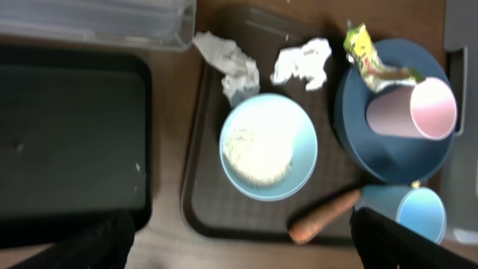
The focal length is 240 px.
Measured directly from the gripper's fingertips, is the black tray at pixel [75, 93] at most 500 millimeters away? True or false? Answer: True.
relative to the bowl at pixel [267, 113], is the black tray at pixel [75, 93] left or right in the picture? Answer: Left.
